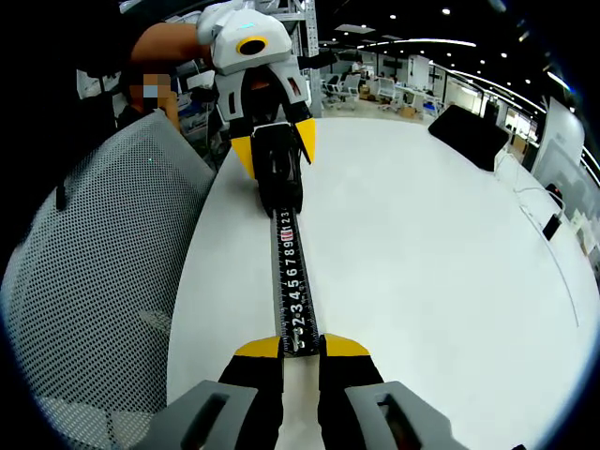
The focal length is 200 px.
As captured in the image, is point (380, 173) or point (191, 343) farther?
point (380, 173)

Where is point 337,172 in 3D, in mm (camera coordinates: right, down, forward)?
(50, -92, 271)

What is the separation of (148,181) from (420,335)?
1.075ft

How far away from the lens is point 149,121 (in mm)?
193

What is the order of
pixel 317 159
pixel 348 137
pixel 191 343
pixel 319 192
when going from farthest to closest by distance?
pixel 348 137 → pixel 317 159 → pixel 319 192 → pixel 191 343

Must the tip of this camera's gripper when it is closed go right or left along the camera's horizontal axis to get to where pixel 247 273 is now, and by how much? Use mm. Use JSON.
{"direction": "left", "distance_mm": 52}

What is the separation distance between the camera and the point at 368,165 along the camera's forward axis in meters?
0.284

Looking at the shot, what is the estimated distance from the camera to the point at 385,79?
2.711m

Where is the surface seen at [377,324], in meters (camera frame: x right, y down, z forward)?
(0.056, 0.065, 0.130)

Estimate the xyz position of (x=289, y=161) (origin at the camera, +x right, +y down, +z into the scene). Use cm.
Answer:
(-1.3, -7.7, 19.2)

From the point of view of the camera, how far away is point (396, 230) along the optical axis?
0.627 feet

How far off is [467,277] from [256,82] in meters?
0.314

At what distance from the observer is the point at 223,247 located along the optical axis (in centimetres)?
19.1

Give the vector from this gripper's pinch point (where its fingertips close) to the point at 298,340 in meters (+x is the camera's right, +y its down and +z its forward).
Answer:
(-0.006, 0.003, -0.013)

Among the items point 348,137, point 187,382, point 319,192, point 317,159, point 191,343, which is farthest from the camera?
point 348,137

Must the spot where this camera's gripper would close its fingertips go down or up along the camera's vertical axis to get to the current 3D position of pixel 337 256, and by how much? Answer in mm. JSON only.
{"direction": "up", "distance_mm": 45}

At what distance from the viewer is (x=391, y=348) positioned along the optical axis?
117mm

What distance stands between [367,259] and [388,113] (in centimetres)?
377.8

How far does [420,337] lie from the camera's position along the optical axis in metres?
0.117

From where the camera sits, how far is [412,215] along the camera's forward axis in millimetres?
204

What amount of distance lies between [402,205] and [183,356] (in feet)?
0.896

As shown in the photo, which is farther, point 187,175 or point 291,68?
point 187,175

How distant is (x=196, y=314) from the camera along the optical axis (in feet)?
0.469

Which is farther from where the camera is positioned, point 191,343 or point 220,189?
point 220,189

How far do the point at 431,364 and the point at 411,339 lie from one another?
0.028 meters

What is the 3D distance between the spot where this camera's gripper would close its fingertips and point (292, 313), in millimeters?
14
